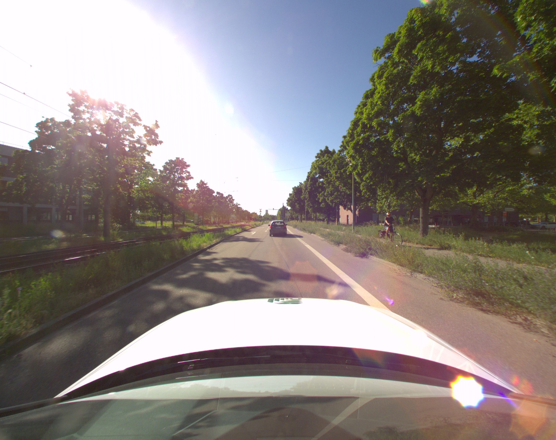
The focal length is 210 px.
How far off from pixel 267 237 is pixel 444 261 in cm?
1400

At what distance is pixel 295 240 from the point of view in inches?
600

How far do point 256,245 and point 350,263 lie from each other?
6.91 metres

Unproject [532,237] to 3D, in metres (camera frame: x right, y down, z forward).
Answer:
(18.08, 1.29, 14.99)

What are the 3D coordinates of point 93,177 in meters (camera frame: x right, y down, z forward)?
(-14.71, -3.21, 16.23)

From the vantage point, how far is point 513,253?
272 inches

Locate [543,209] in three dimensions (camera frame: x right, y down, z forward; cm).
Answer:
(4756, -166, 3784)

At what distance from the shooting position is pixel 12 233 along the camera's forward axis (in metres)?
22.7

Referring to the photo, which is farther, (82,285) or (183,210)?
(183,210)

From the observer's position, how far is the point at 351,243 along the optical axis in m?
8.81

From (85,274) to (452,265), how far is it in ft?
25.9

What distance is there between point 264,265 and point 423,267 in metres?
4.56

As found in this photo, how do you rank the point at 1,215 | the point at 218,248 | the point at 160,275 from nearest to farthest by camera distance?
the point at 160,275
the point at 218,248
the point at 1,215

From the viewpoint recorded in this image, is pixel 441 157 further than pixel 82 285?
Yes

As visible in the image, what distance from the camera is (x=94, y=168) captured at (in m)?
15.5

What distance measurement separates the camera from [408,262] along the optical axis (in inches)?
235

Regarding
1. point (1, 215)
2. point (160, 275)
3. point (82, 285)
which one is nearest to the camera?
point (82, 285)

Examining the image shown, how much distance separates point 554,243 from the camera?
12.4 meters

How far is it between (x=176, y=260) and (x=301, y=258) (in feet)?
15.3

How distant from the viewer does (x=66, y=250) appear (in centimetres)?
1249

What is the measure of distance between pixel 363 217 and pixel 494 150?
5240 centimetres

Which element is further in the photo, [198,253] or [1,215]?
[1,215]

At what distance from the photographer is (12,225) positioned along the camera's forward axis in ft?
107
